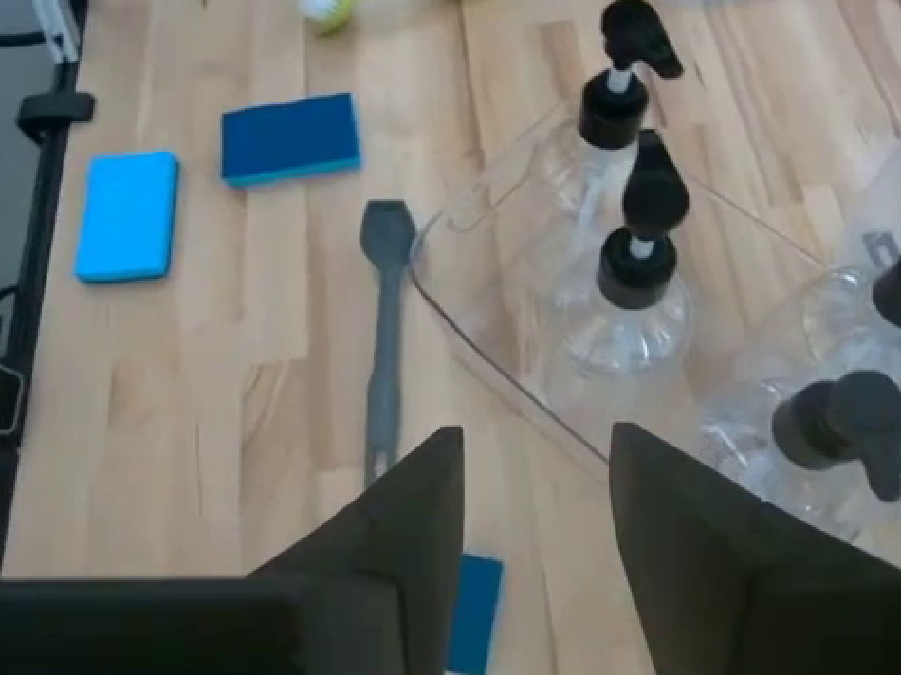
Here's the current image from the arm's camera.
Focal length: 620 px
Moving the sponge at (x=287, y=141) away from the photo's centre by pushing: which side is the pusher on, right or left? right
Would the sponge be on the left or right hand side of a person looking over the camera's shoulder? left
